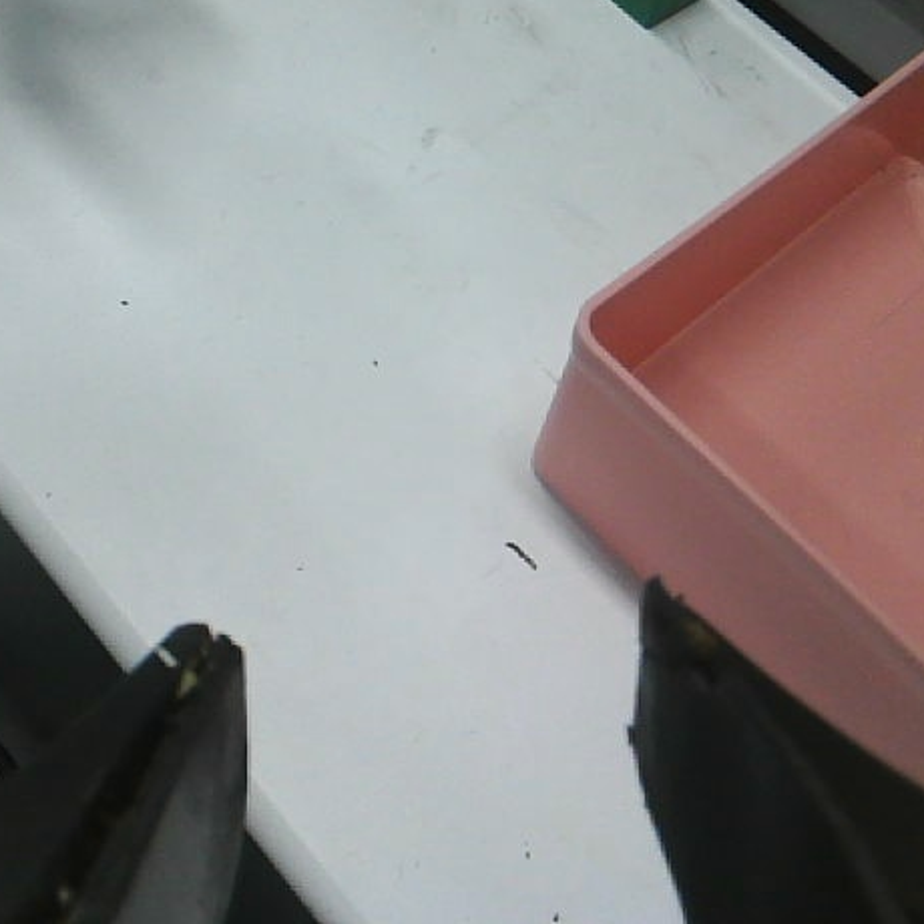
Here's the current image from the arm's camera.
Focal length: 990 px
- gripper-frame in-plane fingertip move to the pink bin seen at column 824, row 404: right: 176 millimetres, down: 78 millimetres
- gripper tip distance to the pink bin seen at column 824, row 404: 373 millimetres
